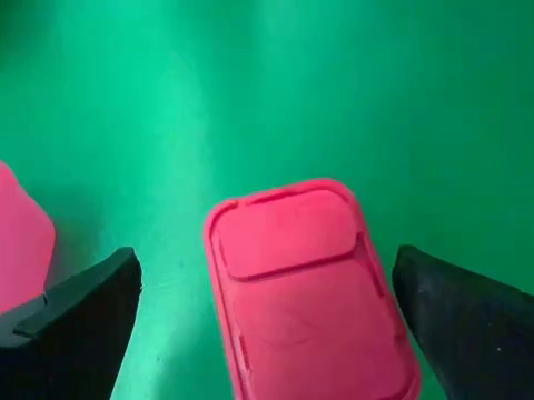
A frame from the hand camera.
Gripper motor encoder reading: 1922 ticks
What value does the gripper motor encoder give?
1922 ticks
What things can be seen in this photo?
Pinkish-red rounded rectangular object, part of another pink object, black gripper fingers, green surface
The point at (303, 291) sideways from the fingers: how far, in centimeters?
1.0 centimeters to the right
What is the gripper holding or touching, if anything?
The gripper doesn't appear to be holding anything, as its fingers are open on either side of a pinkish-red object.
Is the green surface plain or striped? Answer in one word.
Plain
